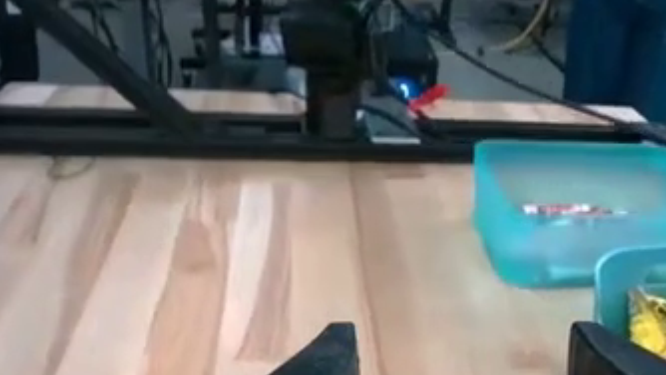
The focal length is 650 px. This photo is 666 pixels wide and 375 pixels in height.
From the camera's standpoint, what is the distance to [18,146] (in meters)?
0.630

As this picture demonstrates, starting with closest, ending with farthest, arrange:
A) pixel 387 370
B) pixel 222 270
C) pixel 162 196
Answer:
pixel 387 370
pixel 222 270
pixel 162 196

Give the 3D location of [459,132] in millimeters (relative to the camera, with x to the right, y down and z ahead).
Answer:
(136, -58, 689)

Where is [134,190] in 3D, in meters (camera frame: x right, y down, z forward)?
(-0.166, 0.004, 0.579)

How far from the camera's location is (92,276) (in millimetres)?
466

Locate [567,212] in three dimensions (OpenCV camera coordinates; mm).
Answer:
(203, 21, 542)

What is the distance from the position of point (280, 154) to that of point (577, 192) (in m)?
0.281

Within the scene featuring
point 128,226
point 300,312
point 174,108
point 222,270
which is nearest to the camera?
point 300,312

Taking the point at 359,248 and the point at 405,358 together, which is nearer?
the point at 405,358

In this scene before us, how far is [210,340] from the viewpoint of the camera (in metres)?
0.409

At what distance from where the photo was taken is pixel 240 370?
38.5 centimetres

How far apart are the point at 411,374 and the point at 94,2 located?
1590mm

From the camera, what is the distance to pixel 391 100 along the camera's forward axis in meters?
0.684

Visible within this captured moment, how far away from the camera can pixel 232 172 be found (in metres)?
0.617

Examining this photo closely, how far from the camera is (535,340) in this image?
0.412 meters

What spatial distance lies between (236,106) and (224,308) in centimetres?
37.0

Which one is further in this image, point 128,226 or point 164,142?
point 164,142

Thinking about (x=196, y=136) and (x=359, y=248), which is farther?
(x=196, y=136)

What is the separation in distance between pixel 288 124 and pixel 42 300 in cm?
30.8

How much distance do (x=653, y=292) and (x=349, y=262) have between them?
21.6 cm

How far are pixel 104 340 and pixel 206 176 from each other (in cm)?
22.6

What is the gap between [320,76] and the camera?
2.035 ft

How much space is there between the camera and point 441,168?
64.4 centimetres
